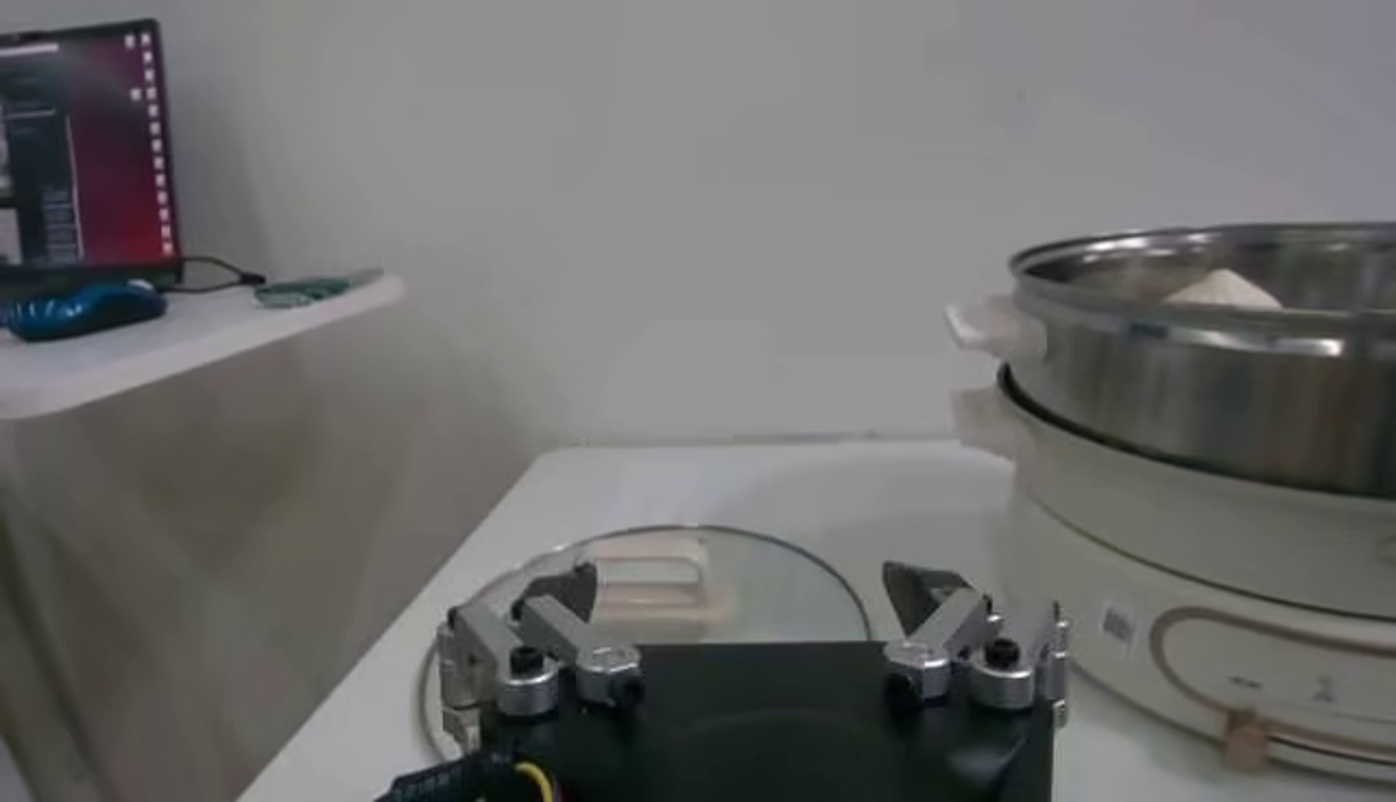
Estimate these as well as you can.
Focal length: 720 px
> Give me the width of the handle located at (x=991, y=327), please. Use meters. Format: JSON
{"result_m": 0.048}
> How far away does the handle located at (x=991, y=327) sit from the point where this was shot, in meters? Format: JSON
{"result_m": 0.382}
